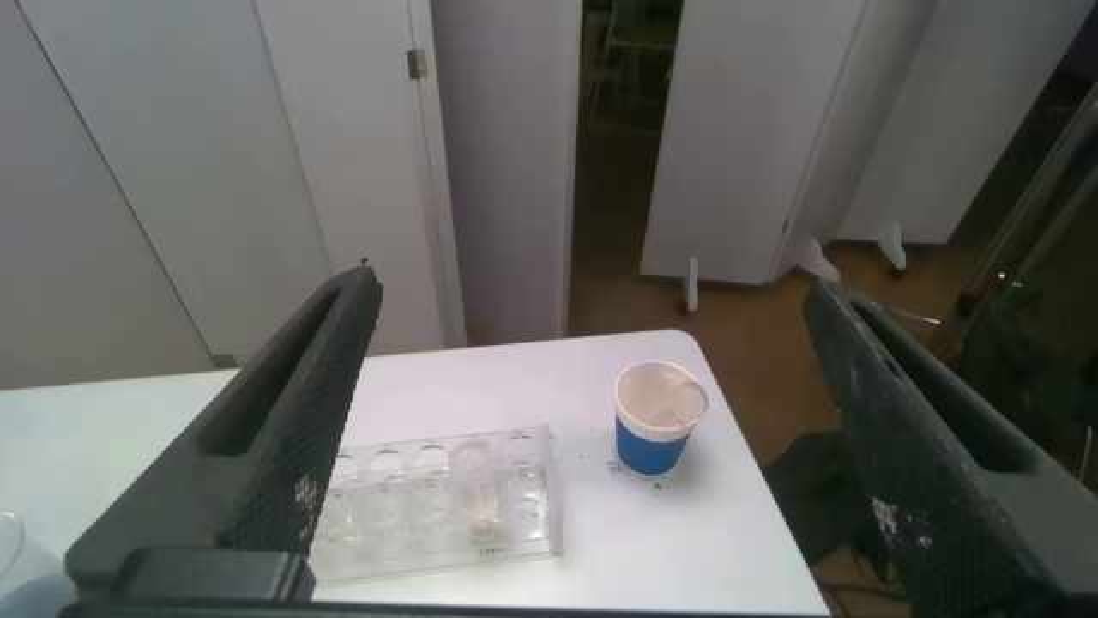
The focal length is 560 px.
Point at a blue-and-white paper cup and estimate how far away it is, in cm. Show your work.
Pixel: (661, 393)
Edges: (662, 363), (662, 472)
Size in the image = 472 − 363 = 109 px
True size ≈ 9.9 cm
Depth = focal length × true size / size in the image = 560 × 9.9 / 109 = 50.9 cm
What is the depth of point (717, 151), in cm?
147.6
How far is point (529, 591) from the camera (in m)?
0.44
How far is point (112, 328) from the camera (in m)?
1.33
